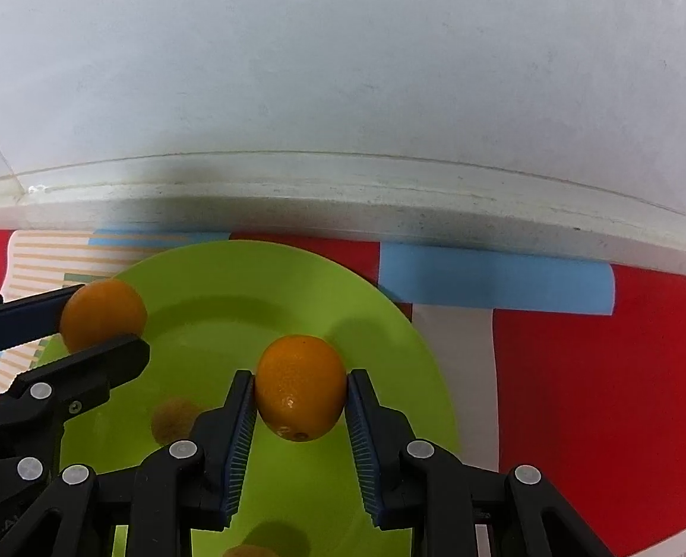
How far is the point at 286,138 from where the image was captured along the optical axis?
0.565 feet

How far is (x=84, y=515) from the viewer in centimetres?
4.4

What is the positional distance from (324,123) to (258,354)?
0.116 metres

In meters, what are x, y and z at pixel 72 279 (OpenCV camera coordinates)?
(-0.182, 0.000, 0.199)

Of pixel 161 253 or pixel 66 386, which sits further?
pixel 161 253

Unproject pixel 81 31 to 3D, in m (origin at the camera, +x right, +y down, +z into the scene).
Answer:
(-0.121, -0.122, 0.111)

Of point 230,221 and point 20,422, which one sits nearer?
point 20,422

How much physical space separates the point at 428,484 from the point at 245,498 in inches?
4.18

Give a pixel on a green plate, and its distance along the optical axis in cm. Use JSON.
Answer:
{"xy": [235, 288], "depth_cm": 18.4}

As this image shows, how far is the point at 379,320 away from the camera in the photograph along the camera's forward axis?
0.560ft

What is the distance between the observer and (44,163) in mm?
181

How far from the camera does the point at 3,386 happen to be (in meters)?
0.154

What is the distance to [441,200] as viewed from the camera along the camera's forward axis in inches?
7.20

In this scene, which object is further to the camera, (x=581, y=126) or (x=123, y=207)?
(x=123, y=207)

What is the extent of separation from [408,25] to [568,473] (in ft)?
0.713

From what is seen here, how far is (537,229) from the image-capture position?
0.604 feet

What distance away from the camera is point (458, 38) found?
121 millimetres

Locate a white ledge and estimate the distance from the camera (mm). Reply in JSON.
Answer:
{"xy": [296, 183], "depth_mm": 187}

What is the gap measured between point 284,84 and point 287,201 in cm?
6.3
